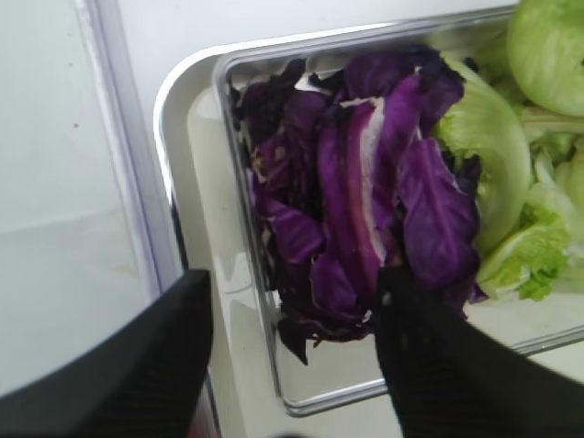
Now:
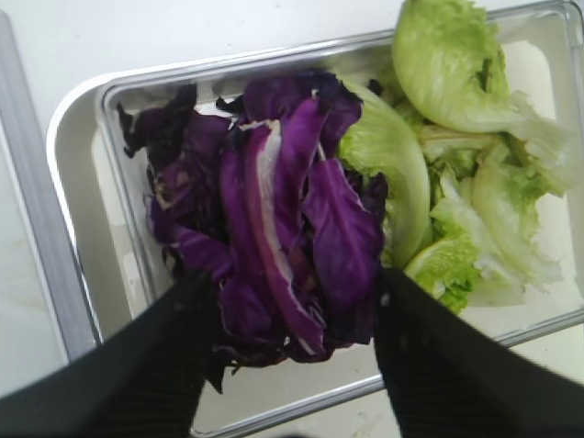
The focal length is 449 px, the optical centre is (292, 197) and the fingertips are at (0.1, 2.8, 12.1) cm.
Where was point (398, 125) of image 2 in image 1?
[499, 106]
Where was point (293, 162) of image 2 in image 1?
[392, 140]
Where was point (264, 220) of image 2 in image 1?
[363, 197]
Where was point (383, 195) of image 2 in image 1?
[476, 177]
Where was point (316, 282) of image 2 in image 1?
[403, 262]
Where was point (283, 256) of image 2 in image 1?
[377, 234]
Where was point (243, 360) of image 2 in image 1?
[326, 334]
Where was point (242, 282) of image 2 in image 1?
[333, 258]
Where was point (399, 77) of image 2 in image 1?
[511, 56]
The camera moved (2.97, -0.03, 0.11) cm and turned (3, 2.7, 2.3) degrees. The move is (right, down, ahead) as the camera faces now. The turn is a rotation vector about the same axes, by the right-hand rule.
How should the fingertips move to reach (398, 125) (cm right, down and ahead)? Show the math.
In image 1: (499, 106)
Lens distortion: small
With the camera's turn undone = (499, 106) rotated by (-3, -2.7, -2.3) degrees = (469, 124)
Parallax in x = 469 - 398 = 71 px
Pixels from centre = 469 - 292 = 177 px
Depth = (focal length * move right - pixels from centre * move ahead) / parallax = (449 * 2.97 - 177 * 0.11) / 71 = (1333.53 - 19.47) / 71 = 1314.06 / 71 = 18.5 cm
Right of the camera = (x - centre x) * depth / focal length = (398 - 292) * 18.5 / 449 = 4.4 cm
Down from the camera = (y - centre y) * depth / focal length = (125 - 197) * 18.5 / 449 = -3.0 cm
From the fingertips = (right, down, depth) - fingertips = (4.4, -3.0, 18.5) - (0.1, 2.8, 12.1) = (4.3, -5.8, 6.4) cm
Between the fingers? no
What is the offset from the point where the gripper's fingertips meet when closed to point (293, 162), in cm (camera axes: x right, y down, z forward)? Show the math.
In image 1: (392, 140)
Lens distortion: small
With the camera's turn undone = (392, 140) rotated by (-3, -2.7, -2.3) degrees = (368, 161)
Parallax in x = 368 - 293 = 75 px
Pixels from centre = 368 - 292 = 76 px
Depth = (focal length * move right - pixels from centre * move ahead) / parallax = (449 * 2.97 - 76 * 0.11) / 75 = (1333.53 - 8.36) / 75 = 1325.17 / 75 = 17.7 cm
Right of the camera = (x - centre x) * depth / focal length = (293 - 292) * 17.7 / 449 = 0.0 cm
Down from the camera = (y - centre y) * depth / focal length = (162 - 197) * 17.7 / 449 = -1.4 cm
From the fingertips = (right, down, depth) - fingertips = (0.0, -1.4, 17.7) - (0.1, 2.8, 12.1) = (-0.1, -4.2, 5.6) cm
Between the fingers? no
